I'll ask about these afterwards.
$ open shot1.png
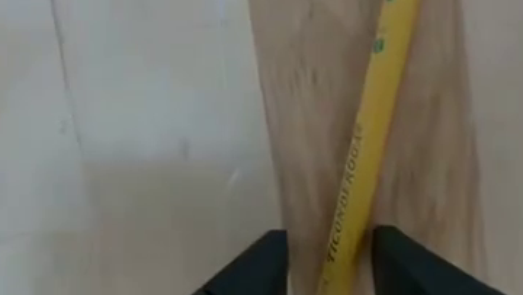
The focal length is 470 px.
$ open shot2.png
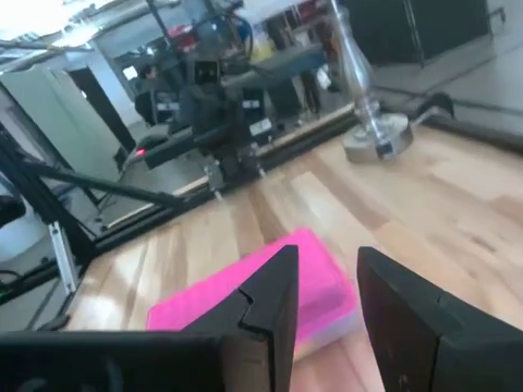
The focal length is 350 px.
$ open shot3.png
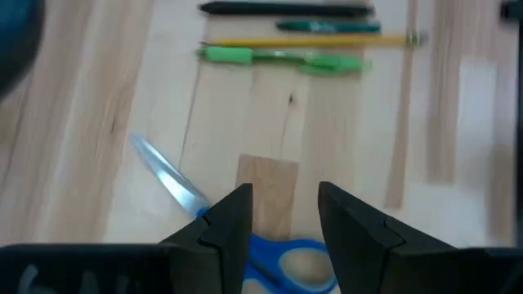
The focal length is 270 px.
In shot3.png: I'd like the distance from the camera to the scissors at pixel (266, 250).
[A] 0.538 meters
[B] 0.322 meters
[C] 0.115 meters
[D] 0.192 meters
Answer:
D
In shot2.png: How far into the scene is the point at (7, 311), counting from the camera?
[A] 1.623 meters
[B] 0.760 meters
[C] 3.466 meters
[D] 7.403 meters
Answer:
B
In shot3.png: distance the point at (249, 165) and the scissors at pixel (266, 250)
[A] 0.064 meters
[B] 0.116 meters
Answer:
A
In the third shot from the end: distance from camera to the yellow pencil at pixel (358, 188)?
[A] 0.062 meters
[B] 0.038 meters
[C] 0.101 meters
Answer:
C
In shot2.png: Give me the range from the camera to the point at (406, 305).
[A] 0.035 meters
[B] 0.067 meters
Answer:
B
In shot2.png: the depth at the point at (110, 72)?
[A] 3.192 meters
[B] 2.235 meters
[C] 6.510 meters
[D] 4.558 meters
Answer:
D
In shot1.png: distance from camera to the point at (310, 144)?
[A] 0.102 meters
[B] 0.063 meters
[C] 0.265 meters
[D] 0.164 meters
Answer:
A
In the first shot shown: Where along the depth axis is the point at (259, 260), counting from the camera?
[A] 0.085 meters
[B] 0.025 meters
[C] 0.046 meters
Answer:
A
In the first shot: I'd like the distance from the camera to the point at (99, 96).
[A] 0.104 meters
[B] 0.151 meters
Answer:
A
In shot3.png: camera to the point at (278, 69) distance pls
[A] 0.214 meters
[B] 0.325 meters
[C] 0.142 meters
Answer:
A
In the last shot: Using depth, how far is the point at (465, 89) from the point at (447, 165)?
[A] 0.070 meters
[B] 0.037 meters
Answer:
A
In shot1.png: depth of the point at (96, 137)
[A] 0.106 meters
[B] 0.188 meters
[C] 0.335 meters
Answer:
A
